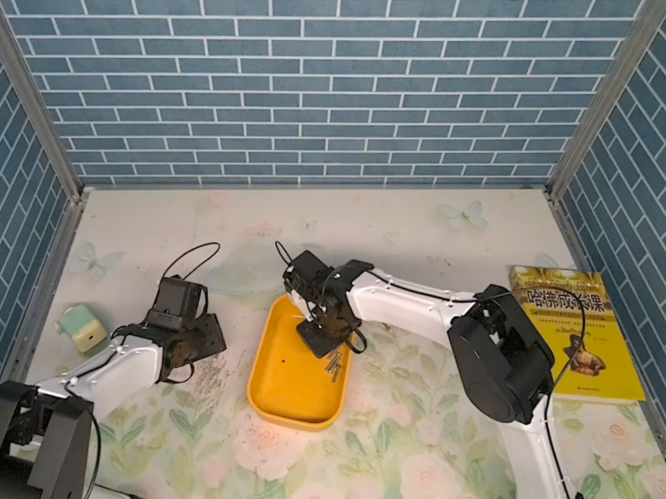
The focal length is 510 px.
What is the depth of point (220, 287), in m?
1.054
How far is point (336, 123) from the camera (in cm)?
112.7
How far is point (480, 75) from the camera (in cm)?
103.9
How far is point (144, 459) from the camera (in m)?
0.838
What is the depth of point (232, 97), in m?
1.075
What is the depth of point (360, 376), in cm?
92.9
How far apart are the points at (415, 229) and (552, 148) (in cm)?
37.8
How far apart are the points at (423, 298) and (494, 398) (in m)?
0.136
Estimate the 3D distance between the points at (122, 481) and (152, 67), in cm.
76.3
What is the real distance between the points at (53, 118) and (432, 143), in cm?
85.1
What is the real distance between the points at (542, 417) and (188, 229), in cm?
81.1
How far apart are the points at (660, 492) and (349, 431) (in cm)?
50.3
